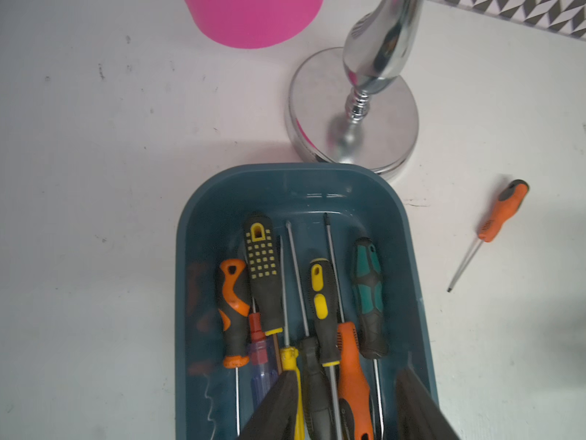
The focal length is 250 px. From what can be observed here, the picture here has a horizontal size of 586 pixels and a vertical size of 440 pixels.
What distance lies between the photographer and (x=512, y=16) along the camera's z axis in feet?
1.128

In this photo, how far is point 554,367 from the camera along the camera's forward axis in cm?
21.9

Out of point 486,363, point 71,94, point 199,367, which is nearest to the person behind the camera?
point 199,367

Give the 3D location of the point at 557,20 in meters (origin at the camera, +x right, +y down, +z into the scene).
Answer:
(0.407, -0.293, 0.334)

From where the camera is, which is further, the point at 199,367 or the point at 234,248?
the point at 234,248

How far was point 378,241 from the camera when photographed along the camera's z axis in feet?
0.722

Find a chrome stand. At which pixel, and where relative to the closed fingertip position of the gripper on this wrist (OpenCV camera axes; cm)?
(312,106), offset (0.8, -16.5, 17.1)

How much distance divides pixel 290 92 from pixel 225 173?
0.131 meters

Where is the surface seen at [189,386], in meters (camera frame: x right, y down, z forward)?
(-0.061, 0.095, 0.155)

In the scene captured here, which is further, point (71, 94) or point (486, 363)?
point (71, 94)

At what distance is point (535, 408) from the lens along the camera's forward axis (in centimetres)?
20.9

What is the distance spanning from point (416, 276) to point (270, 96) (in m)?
0.234

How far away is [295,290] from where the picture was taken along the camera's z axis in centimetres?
23.0

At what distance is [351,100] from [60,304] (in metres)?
0.300

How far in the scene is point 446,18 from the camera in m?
0.342

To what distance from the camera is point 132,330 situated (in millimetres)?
222

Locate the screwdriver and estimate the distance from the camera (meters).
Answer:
(501, 213), 0.248 meters

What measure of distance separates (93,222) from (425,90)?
0.384m

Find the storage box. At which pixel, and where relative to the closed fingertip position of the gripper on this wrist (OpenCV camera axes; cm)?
(289, 179), offset (-1.6, -8.6, 11.2)

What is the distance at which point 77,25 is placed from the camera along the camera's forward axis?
296 mm
